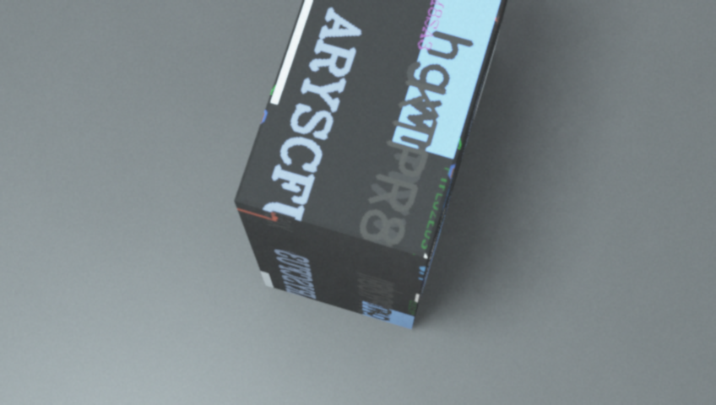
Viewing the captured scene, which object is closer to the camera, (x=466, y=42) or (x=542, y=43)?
(x=466, y=42)

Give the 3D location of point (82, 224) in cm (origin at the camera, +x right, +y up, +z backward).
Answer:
(-8.0, -0.7, -37.5)

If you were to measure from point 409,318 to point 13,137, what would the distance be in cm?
13.1

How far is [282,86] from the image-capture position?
284mm

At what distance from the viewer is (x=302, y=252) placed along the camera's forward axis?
309 millimetres

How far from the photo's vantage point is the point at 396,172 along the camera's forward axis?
27.9 cm

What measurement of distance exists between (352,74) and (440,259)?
0.10m

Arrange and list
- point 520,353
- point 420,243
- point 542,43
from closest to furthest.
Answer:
point 420,243, point 520,353, point 542,43

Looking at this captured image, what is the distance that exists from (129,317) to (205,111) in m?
0.07

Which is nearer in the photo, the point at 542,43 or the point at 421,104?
the point at 421,104

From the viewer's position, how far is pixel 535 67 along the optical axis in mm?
387

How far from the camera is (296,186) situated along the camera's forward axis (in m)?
0.28

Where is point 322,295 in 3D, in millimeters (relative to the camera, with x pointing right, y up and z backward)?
(-10, -26, -357)

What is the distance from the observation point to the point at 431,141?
281 mm

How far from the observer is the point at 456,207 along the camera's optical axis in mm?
376

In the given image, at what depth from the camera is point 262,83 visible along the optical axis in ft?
1.27

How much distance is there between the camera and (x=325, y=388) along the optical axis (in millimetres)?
363

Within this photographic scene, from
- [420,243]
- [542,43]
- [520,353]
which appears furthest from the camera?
[542,43]

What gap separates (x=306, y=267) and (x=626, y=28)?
0.13 m

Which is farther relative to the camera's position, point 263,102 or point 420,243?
point 263,102

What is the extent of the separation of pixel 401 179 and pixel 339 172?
1.4 centimetres

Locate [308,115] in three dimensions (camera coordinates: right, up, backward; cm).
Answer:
(-1.1, 1.9, -28.3)

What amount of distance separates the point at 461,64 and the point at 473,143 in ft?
0.32
